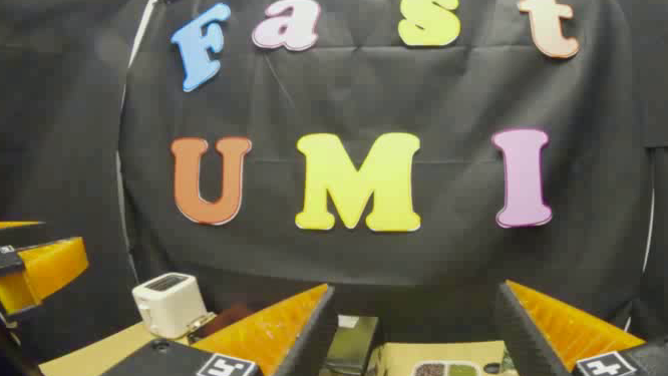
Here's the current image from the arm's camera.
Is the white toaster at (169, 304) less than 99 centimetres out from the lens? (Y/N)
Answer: Y
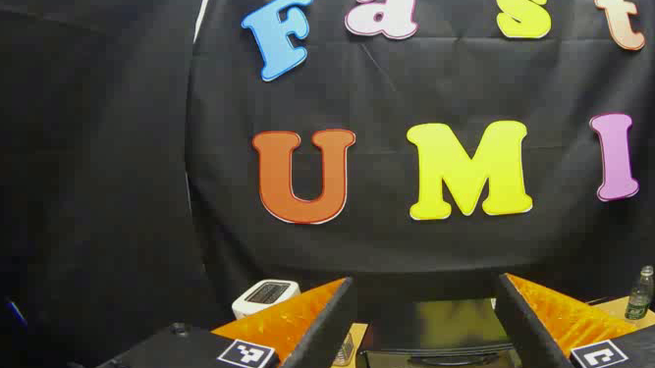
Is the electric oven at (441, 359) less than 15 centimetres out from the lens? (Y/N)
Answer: N
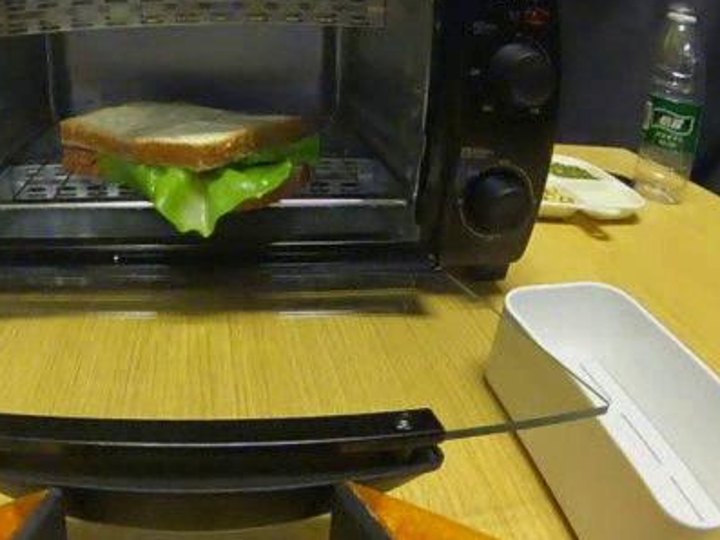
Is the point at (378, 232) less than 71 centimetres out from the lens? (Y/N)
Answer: Y
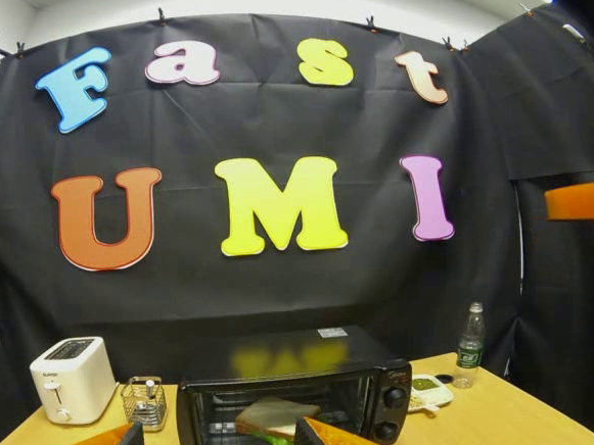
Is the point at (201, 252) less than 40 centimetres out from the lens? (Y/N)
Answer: N
